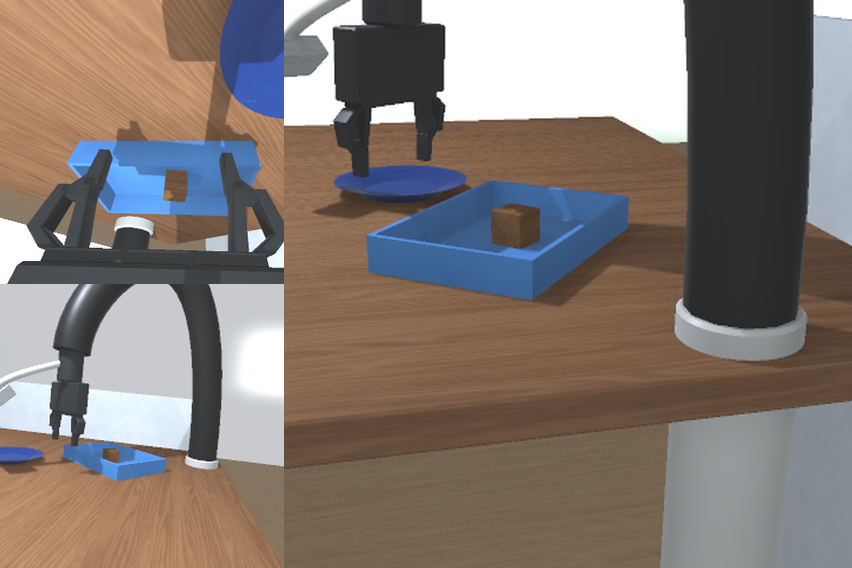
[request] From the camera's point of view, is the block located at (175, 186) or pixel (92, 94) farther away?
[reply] block located at (175, 186)
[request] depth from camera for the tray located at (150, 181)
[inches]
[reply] 12.0
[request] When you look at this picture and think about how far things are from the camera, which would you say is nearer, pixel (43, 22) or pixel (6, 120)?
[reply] pixel (43, 22)
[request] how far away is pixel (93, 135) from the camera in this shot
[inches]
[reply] 9.5
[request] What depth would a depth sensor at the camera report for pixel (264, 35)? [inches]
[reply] 4.0
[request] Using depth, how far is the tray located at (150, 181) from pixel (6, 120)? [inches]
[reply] 7.8
